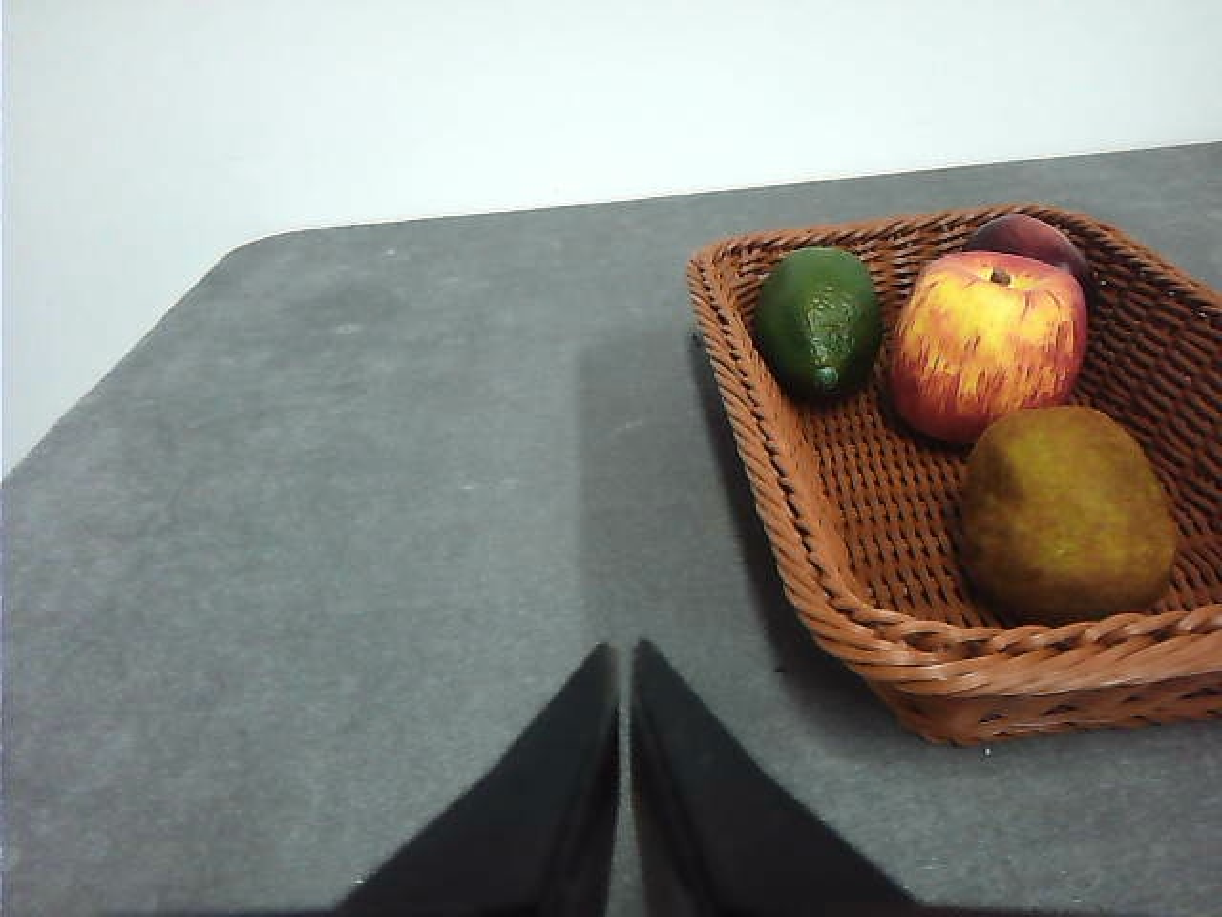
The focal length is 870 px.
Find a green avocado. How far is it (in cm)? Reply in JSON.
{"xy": [821, 314], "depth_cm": 36.1}
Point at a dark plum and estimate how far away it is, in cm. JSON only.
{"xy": [1033, 237], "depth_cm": 36.9}
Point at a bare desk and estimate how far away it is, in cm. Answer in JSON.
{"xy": [344, 533], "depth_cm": 35.2}
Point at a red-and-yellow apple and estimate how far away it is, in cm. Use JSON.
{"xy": [986, 346], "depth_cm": 31.0}
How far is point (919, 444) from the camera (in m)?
0.353
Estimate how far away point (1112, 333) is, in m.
0.372
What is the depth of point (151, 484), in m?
0.395
